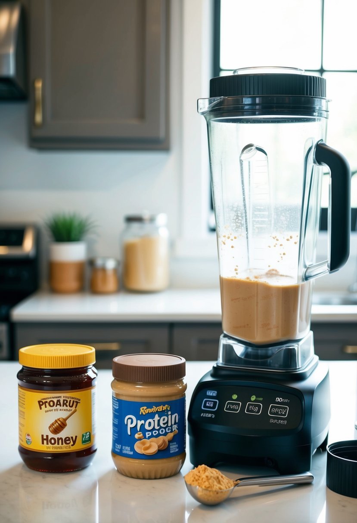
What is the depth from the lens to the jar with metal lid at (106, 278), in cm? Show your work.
Edge pixels: (104, 257), (104, 294)
Real span across the line of sight ~ 15.3 cm
Span in the image = 294 - 257 = 37 px
Focal length ~ 590 px
Distance = focal length * real span / span in the image = 590 * 15.3 / 37 = 244.0 cm
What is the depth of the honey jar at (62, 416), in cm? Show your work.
Edge pixels: (56, 343), (56, 472)
Real span across the line of sight ~ 16.1 cm
Span in the image = 472 - 343 = 129 px
Distance = focal length * real span / span in the image = 590 * 16.1 / 129 = 73.6 cm
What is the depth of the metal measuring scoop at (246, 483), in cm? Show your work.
Edge pixels: (188, 492), (312, 483)
Real span across the line of sight ~ 14.5 cm
Span in the image = sqrt((312 - 188)**2 + (492 - 483)**2) = 124 px
Distance = focal length * real span / span in the image = 590 * 14.5 / 124 = 69.0 cm
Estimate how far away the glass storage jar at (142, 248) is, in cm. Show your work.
Edge pixels: (144, 214), (145, 292)
Real span across the line of sight ~ 32.4 cm
Span in the image = sqrt((145 - 144)**2 + (292 - 214)**2) = 78 px
Distance = focal length * real span / span in the image = 590 * 32.4 / 78 = 245.1 cm
